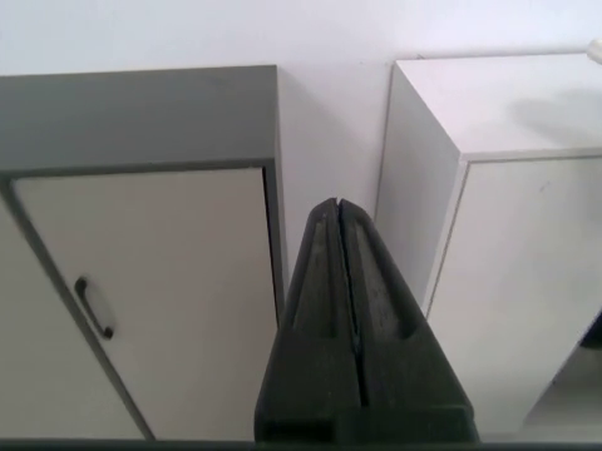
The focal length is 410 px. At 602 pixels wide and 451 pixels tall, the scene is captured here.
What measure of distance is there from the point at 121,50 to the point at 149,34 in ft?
0.144

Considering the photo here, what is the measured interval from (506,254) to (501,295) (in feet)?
0.227

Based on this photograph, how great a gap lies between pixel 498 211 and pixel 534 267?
108mm

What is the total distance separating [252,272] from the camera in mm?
428

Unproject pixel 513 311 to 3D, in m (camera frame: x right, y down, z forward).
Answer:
(0.258, 0.104, 0.506)

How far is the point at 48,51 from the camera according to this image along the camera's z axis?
52.4cm

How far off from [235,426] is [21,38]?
0.616 metres

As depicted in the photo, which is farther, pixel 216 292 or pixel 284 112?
pixel 284 112

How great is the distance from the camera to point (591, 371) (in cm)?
81.3

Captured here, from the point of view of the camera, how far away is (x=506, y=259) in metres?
0.442

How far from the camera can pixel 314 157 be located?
0.645 metres

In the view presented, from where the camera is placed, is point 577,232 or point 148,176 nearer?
point 148,176

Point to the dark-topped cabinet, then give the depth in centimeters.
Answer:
[93, 119], 42.4 centimeters

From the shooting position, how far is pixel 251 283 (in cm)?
43.8

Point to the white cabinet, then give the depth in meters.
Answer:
(532, 102), 0.437 meters

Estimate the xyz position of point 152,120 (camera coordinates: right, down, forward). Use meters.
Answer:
(-0.148, -0.104, 0.419)

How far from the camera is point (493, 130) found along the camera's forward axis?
384 millimetres

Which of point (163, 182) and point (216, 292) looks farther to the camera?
point (216, 292)

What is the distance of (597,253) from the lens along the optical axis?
1.468 ft
